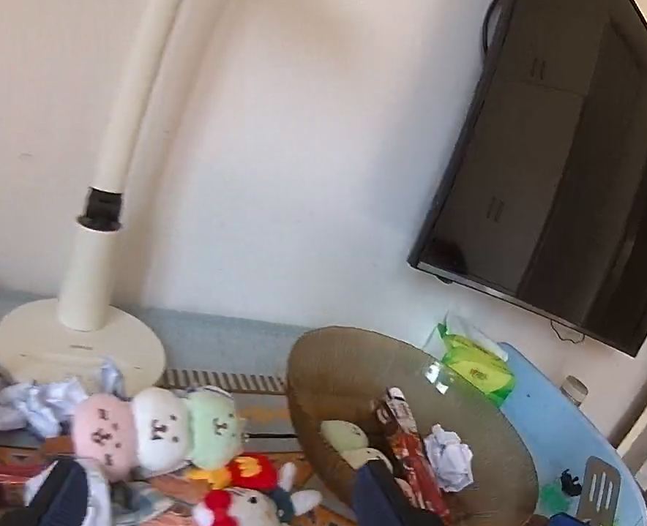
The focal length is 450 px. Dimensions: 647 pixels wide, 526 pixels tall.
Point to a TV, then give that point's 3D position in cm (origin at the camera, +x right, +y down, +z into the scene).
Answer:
[574, 152], at (34.4, -16.0, 53.1)

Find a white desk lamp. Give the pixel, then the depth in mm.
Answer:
(91,313), 362 mm

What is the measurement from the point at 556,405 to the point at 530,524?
9.82 inches

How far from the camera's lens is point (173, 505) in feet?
0.777

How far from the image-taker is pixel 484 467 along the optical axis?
0.413 m

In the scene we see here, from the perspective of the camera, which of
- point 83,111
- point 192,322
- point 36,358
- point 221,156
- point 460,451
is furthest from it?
point 192,322

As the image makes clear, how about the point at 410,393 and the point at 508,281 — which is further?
the point at 508,281

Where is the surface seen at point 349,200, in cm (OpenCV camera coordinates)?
(3.2, -7.5, 53.7)

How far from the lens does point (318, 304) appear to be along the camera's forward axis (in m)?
0.583

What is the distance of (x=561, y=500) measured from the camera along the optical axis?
459 mm

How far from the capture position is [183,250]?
1.534 ft

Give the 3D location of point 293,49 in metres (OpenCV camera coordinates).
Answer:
(-0.019, -0.222, 0.430)

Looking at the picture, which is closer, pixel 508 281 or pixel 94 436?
pixel 94 436

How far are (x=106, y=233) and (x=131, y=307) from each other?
0.471 feet

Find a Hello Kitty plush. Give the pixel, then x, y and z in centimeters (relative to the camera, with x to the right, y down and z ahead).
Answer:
(259, 525), at (-3.3, 15.5, 23.2)

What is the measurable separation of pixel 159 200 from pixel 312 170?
0.171 metres

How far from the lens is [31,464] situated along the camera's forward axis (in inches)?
8.29

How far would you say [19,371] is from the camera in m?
0.280

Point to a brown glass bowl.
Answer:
(332,364)

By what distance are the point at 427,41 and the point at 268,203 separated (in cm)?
28.2

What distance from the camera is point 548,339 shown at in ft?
2.972
